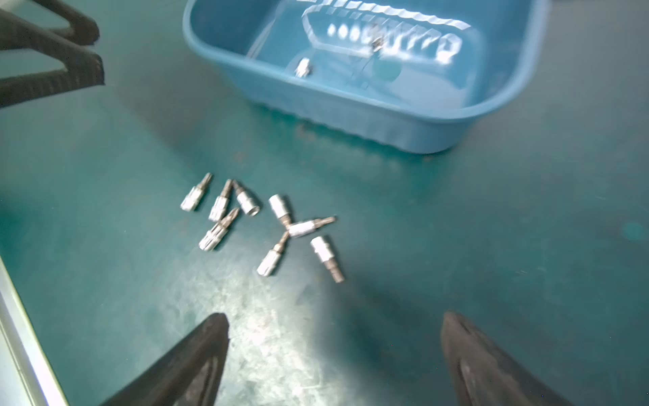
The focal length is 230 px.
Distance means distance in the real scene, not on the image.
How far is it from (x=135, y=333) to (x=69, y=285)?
7.8 centimetres

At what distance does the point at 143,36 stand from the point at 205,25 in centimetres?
16.3

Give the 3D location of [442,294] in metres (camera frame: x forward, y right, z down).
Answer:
(0.162, 0.082, 0.063)

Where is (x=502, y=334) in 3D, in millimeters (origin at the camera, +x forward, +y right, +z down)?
(151, 116, 83)

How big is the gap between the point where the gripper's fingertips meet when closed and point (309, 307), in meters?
0.080

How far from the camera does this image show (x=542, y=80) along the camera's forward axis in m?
0.206

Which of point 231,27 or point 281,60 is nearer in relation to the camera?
point 231,27

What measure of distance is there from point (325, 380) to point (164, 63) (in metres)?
0.340

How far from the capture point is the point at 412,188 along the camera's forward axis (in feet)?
0.617

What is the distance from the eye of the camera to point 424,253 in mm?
172

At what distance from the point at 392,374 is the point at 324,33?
0.298 metres

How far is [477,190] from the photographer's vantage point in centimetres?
18.2

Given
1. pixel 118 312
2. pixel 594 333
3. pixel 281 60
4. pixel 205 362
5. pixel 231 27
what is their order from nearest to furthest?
1. pixel 205 362
2. pixel 594 333
3. pixel 118 312
4. pixel 231 27
5. pixel 281 60

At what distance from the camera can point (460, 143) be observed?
195 mm

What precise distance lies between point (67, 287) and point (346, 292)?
23.5 cm

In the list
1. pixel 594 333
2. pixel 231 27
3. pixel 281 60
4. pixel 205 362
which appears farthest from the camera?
pixel 281 60

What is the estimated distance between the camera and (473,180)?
18.5cm

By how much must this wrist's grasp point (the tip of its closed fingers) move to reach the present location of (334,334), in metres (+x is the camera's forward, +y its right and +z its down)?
(0.067, -0.001, 0.038)

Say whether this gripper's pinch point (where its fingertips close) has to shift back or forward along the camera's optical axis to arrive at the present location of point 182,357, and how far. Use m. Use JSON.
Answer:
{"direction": "back", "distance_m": 0.026}

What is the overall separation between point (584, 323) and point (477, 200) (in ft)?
0.315

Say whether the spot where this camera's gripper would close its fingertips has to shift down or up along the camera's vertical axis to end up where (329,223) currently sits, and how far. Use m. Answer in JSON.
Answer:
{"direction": "up", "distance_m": 0.033}

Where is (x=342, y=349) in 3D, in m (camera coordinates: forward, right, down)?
(0.158, 0.010, 0.097)

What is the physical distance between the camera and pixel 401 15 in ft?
0.795

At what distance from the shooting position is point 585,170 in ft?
0.584

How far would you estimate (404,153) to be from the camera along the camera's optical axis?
199 millimetres

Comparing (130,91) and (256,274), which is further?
(130,91)

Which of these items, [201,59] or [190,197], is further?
[201,59]
